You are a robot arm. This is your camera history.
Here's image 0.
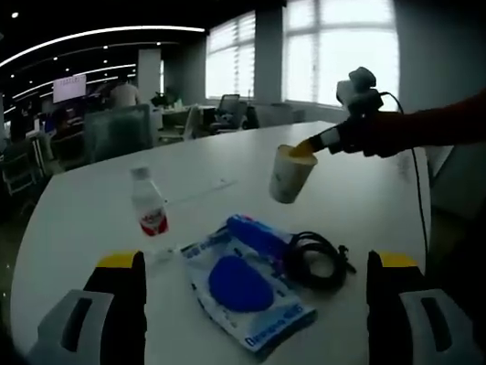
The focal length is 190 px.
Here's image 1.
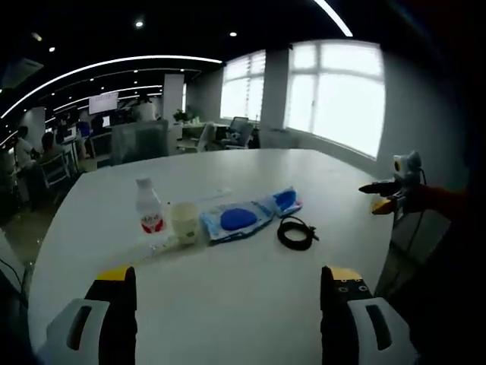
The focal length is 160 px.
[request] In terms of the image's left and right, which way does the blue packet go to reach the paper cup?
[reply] left
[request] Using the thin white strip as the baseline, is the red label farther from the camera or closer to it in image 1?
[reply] closer
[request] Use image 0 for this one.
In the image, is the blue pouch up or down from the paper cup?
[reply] down
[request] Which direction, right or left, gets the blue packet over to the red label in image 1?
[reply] left
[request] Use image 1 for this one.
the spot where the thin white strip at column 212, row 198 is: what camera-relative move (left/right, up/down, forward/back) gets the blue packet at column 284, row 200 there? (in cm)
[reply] left 23.2 centimetres, then up 0.9 centimetres, then forward 2.7 centimetres
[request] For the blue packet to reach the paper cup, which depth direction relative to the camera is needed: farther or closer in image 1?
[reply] closer
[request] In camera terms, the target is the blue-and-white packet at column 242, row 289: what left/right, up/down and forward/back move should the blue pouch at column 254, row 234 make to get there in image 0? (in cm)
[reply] left 1.3 centimetres, then down 5.5 centimetres, then back 9.8 centimetres
